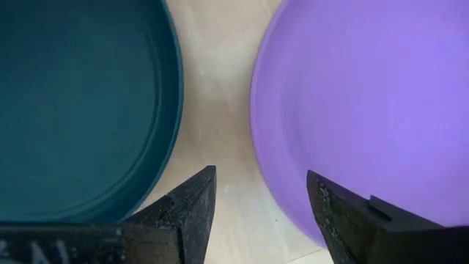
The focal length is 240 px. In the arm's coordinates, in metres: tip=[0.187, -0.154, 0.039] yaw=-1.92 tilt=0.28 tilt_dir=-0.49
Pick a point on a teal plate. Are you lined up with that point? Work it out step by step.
Teal plate: at (91, 64)
Spot straight below the gripper: (248, 157)
Offset right in the image ~ -0.093 m
Offset up in the image ~ 0.056 m
Image right, in the arm's axes = (cos(yaw), sin(yaw)) = (cos(-1.92), sin(-1.92)) = (-0.342, -0.940)
Image up, in the arm's axes = (-sin(yaw), cos(yaw)) = (0.940, -0.342)
Move = offset right * image right + offset up * image up = -0.093 * (-0.342, -0.940) + 0.056 * (0.940, -0.342) = (0.084, 0.068) m
Target = tip + move = (0.187, -0.154) + (0.084, 0.068) = (0.271, -0.086) m
Distance to move = sqrt(0.084**2 + 0.068**2) = 0.108 m
Lined up (within 0.02 m)? 0.108 >= 0.02, so no
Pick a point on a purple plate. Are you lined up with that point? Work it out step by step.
Purple plate: at (360, 87)
Spot straight below the gripper: (248, 157)
Offset right in the image ~ 0.067 m
Offset up in the image ~ 0.044 m
Image right, in the arm's axes = (cos(yaw), sin(yaw)) = (cos(-1.92), sin(-1.92)) = (-0.342, -0.940)
Image up, in the arm's axes = (-sin(yaw), cos(yaw)) = (0.940, -0.342)
Move = offset right * image right + offset up * image up = 0.067 * (-0.342, -0.940) + 0.044 * (0.940, -0.342) = (0.018, -0.078) m
Target = tip + move = (0.187, -0.154) + (0.018, -0.078) = (0.205, -0.232) m
Distance to move = sqrt(0.018**2 + (-0.078)**2) = 0.080 m
Lined up (within 0.02 m)? 0.080 >= 0.02, so no
